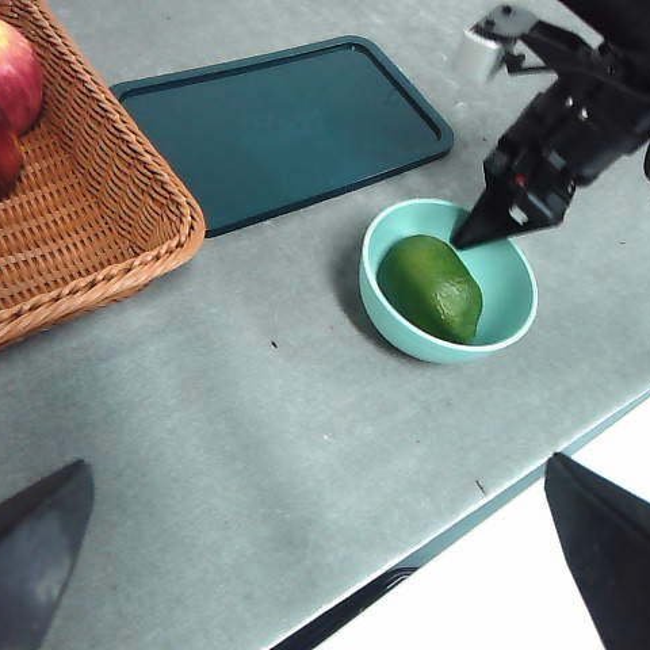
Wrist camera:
Only counting the approach direction, the teal bowl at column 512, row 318 is forward of the fingertip plane by 28cm.
I need to move sideways to line up with the teal bowl, and the move is 13cm to the right.
The gap between the jaw tips and the dull green avocado is about 29cm.
The sideways correction needed to align the end effector with the dark flat tray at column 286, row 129 is 3cm to the left.
The left-right offset of the wicker basket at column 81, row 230 with respect to the end effector is 16cm to the left.
